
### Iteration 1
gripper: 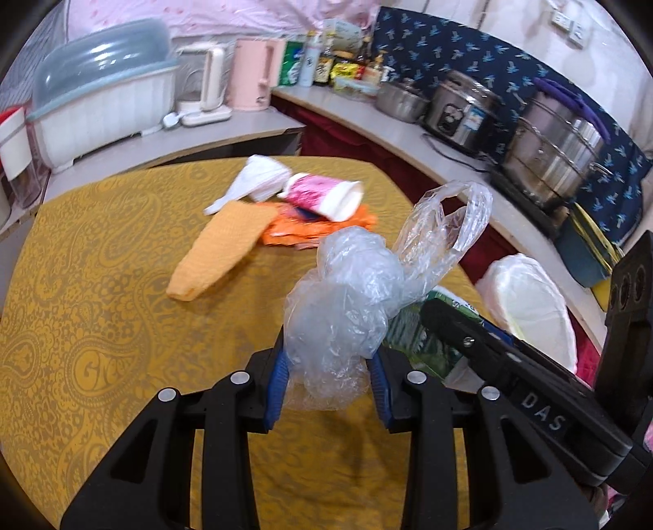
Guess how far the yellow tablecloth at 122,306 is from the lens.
approximately 18 cm
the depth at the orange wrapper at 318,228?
approximately 28 cm
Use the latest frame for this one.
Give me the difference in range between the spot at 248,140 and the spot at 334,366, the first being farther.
approximately 46 cm
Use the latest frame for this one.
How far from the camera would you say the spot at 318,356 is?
approximately 9 cm

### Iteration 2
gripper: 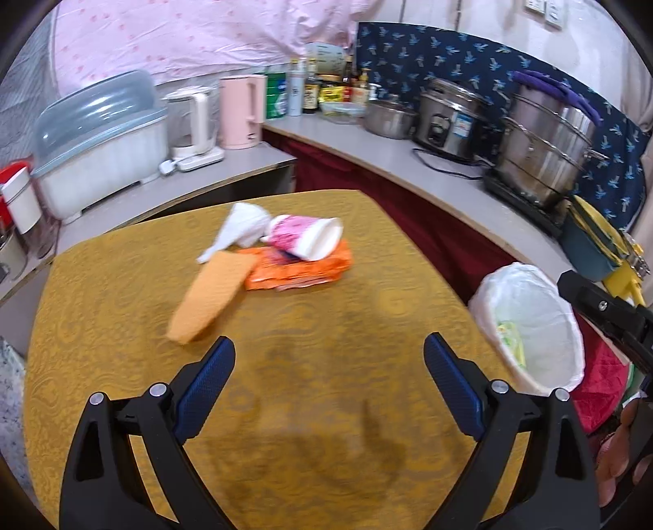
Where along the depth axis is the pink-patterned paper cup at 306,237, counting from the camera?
approximately 31 cm
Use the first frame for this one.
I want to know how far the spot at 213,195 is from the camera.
approximately 31 cm
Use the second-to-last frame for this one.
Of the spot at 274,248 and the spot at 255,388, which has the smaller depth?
the spot at 255,388
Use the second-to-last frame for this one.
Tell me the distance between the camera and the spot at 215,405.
approximately 6 cm
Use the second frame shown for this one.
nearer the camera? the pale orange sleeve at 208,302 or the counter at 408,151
the pale orange sleeve
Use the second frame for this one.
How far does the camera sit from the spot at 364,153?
approximately 61 cm
